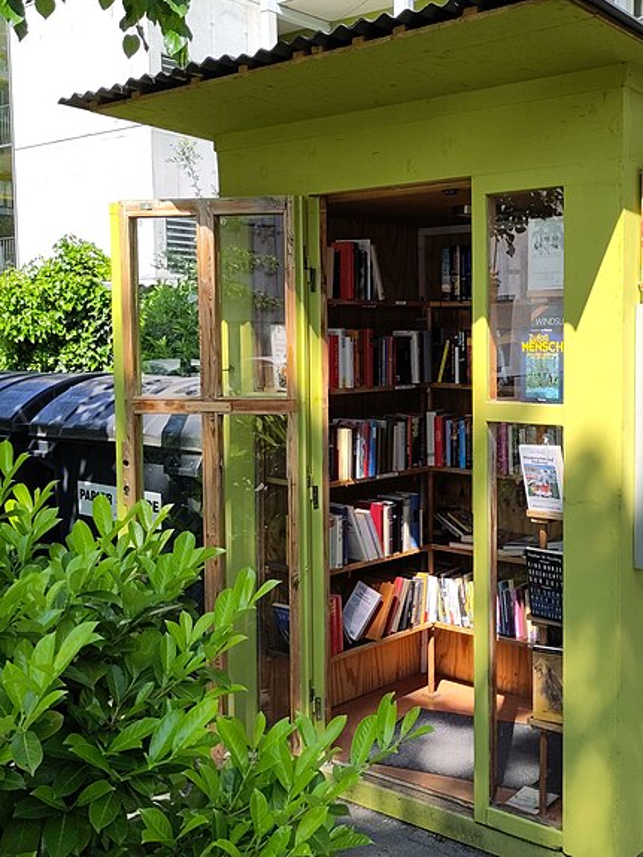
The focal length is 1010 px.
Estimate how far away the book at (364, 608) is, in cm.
526.2
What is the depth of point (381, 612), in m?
5.33
